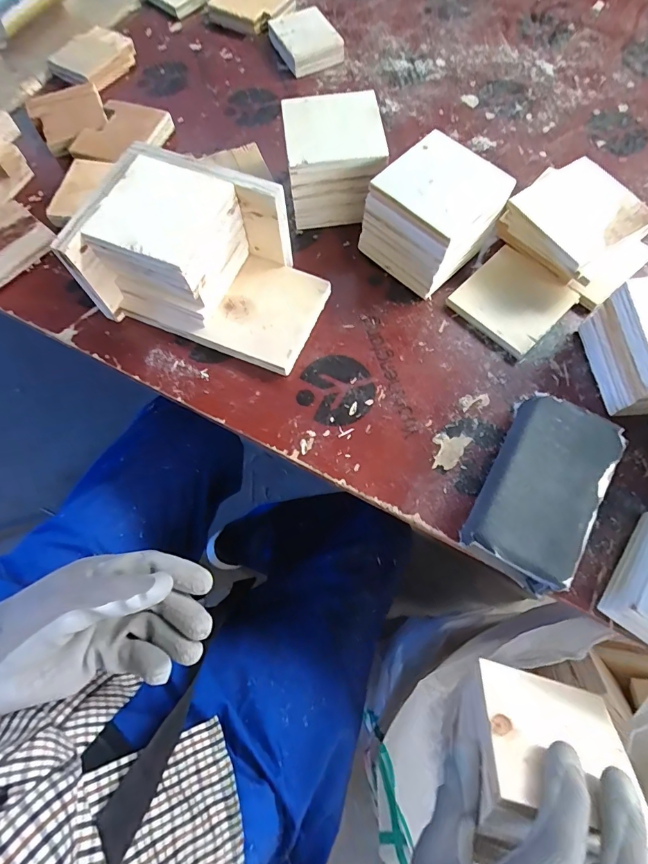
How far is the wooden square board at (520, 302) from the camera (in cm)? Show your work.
Edge pixels: (476, 270), (550, 329)
Real size ≈ 9.2 cm
Size in the image = √((550 − 476)² + (329 − 270)²) = 95 px
Focal length ≈ 430 px
Distance = focal length × real size / size in the image = 430 × 9.2 / 95 = 41.6 cm
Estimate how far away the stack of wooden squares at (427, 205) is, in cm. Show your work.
Edge pixels: (471, 150), (382, 269)
Real size ≈ 13.8 cm
Size in the image = √((471 − 382)² + (269 − 150)²) = 149 px
Distance = focal length × real size / size in the image = 430 × 13.8 / 149 = 39.8 cm
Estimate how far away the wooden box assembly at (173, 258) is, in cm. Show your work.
Edge pixels: (76, 213), (330, 295)
Real size ≈ 23.9 cm
Size in the image = √((330 − 76)² + (295 − 213)²) = 267 px
Distance = focal length × real size / size in the image = 430 × 23.9 / 267 = 38.5 cm
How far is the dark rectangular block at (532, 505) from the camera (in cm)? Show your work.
Edge pixels: (585, 409), (508, 577)
Real size ≈ 14.5 cm
Size in the image = √((585 − 508)² + (577 − 409)²) = 185 px
Distance = focal length × real size / size in the image = 430 × 14.5 / 185 = 33.7 cm
